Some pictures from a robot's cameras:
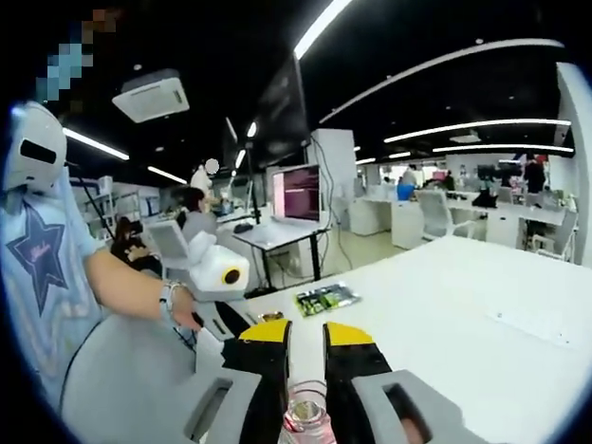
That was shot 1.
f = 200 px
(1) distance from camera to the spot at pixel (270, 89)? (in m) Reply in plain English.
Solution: I'd estimate 0.73 m.
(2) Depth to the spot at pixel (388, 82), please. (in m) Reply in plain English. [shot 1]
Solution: 2.28 m, roughly.
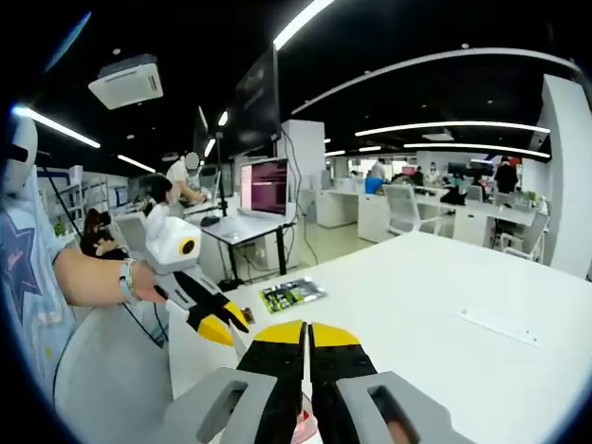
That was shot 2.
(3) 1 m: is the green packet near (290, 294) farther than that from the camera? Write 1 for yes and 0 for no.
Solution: 0
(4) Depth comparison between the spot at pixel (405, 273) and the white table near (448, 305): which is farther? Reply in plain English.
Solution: The spot at pixel (405, 273) is more distant.
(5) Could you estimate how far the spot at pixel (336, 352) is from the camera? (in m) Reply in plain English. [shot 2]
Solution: Maybe 0.07 m.
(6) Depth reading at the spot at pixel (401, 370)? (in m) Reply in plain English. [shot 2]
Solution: Somewhere near 0.23 m.
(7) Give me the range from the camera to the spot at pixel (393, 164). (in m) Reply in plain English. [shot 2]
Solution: About 5.08 m.
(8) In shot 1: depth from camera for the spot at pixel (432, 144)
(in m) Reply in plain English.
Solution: The spot at pixel (432, 144) sits about 4.35 m away.
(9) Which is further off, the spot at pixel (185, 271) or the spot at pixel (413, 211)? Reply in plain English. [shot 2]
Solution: The spot at pixel (413, 211) is the more distant one.
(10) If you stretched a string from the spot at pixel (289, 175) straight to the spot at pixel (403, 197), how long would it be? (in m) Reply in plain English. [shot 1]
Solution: roughly 2.45 m
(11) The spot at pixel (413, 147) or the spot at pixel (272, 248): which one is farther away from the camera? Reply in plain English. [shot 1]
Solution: the spot at pixel (413, 147)
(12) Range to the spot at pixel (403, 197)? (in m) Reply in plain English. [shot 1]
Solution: 2.69 m.
